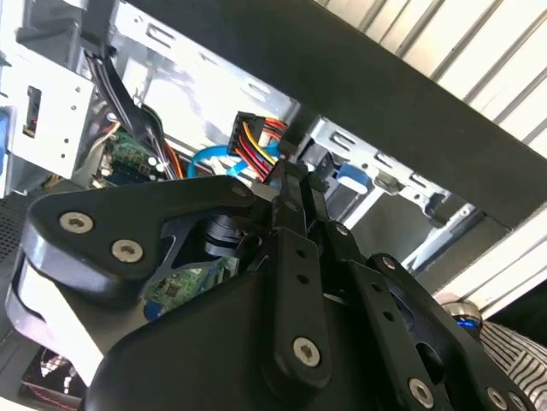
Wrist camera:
Of the pair the surface at [44, 98] and the surface at [479, 327], the one farther out is the surface at [479, 327].
From the lens, the surface at [317, 235] is about 0.131 metres away.
From the viewpoint of this photo, the surface at [218, 384] is 0.060 metres away.
Of the two, the surface at [202, 26] and the surface at [487, 368], the farther is the surface at [202, 26].
The z-distance from the camera to the surface at [130, 217] is 0.082 metres.
